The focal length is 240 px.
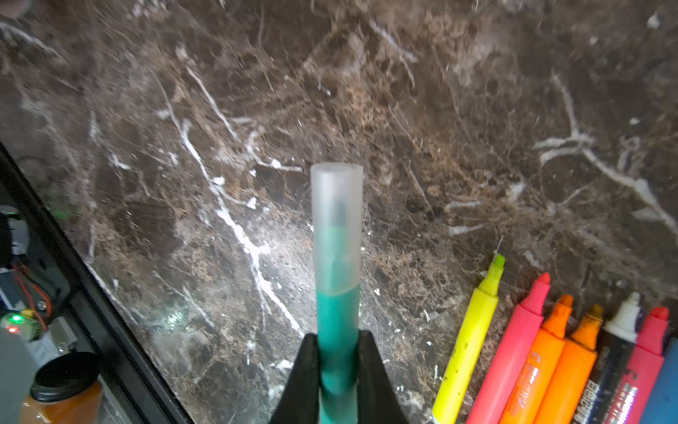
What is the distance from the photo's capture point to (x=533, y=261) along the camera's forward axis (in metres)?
0.164

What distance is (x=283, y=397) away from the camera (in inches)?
2.49

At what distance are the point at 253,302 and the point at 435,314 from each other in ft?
0.504

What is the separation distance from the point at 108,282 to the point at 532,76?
1.373 feet

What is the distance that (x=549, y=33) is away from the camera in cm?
15.8

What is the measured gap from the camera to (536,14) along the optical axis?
16.0cm

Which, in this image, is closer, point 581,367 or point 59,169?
point 581,367

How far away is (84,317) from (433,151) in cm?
38.8

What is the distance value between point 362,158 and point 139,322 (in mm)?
274

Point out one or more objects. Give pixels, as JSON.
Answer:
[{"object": "frosted cap", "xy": [337, 220]}]

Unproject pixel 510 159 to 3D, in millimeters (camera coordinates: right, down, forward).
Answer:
(120, -33, 166)

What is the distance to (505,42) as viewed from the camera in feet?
0.538

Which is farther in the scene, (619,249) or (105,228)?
(105,228)

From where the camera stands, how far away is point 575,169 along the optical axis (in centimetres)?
15.7

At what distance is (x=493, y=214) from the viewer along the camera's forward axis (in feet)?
0.553

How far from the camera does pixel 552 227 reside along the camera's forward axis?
0.529 feet

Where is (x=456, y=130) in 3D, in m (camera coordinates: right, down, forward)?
(0.086, -0.054, 0.173)

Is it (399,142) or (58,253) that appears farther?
(58,253)
